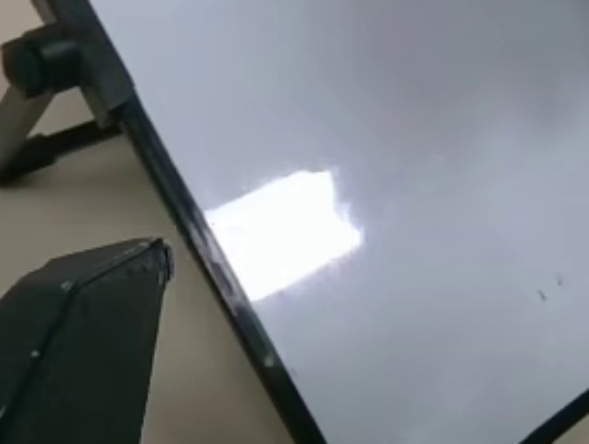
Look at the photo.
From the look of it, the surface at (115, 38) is 191 millimeters from the camera.
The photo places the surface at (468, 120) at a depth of 215 millimeters.
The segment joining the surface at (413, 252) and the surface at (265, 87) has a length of 51 millimeters.
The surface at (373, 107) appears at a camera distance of 207 millimeters.
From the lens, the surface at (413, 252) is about 199 millimeters away.
